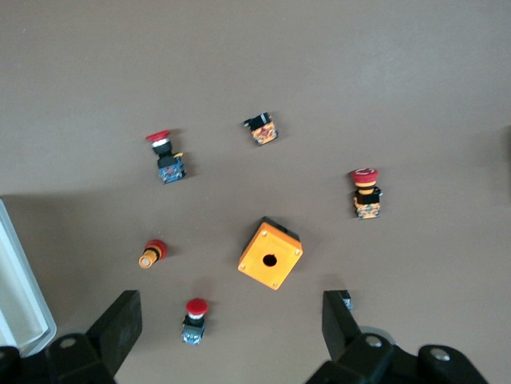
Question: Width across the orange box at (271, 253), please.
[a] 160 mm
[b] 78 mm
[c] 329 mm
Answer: b

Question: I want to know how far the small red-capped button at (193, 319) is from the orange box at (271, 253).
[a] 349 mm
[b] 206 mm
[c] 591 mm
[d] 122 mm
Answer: b

